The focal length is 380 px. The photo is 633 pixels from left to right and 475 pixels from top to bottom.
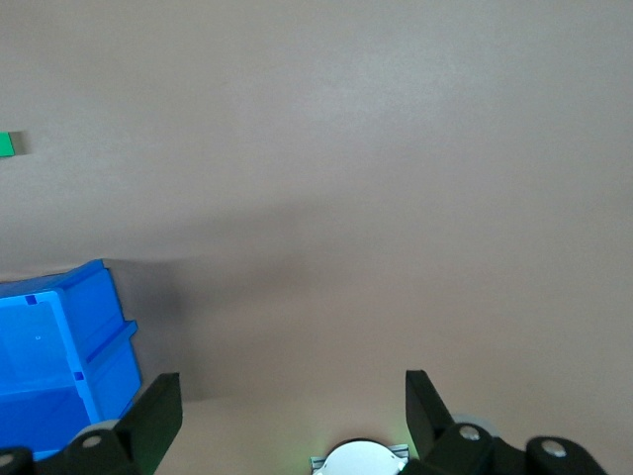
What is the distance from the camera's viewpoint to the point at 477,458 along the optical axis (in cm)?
9.4

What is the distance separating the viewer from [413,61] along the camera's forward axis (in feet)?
1.775

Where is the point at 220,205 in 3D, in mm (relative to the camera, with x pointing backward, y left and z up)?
(-601, 155, 53)

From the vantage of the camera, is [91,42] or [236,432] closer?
[91,42]

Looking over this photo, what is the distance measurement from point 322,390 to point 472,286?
1.035ft

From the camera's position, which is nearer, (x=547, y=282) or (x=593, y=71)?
(x=593, y=71)

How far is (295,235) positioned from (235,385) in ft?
0.981

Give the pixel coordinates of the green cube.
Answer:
(5, 143)

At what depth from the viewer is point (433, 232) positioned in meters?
0.603

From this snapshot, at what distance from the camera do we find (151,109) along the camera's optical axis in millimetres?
567

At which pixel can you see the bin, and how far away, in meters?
[50,347], 0.670 meters

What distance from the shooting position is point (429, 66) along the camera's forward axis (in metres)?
0.542

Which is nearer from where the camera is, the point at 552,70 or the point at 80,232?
the point at 552,70

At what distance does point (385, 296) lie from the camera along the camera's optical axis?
632mm

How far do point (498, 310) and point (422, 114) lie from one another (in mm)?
343

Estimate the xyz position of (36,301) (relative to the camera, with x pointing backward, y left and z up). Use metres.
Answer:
(-0.482, 0.360, -0.079)

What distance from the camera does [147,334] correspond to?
26.05 inches

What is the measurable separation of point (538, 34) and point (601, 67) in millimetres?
104

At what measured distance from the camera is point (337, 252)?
24.23 inches
